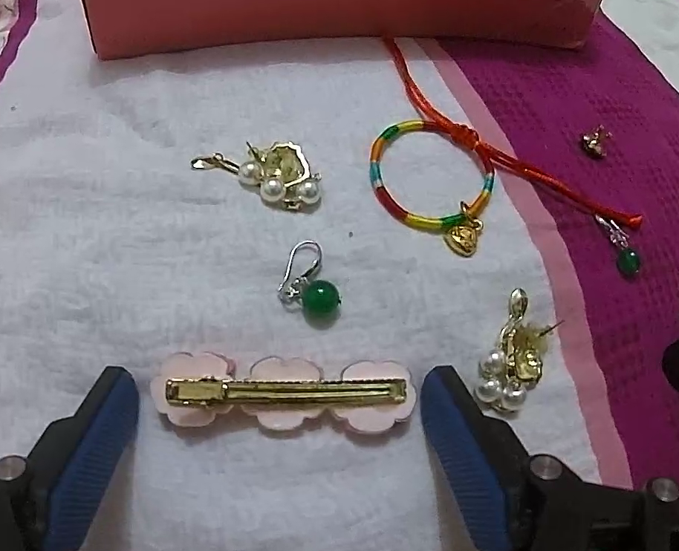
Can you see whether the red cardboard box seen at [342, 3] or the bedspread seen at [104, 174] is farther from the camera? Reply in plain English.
Comparing the red cardboard box seen at [342, 3] with the bedspread seen at [104, 174], the object at greater depth is the red cardboard box.
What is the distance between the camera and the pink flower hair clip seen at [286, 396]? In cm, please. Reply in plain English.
Along the camera's viewing axis, the pink flower hair clip seen at [286, 396] is 10.5 centimeters out.
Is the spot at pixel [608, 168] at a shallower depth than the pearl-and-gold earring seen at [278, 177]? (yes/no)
no
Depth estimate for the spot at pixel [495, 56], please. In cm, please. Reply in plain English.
The spot at pixel [495, 56] is at a depth of 19.5 centimeters.
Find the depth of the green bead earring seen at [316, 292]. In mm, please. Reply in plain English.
The depth of the green bead earring seen at [316, 292] is 118 millimeters.
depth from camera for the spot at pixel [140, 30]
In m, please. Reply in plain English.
The depth of the spot at pixel [140, 30] is 0.150 meters.
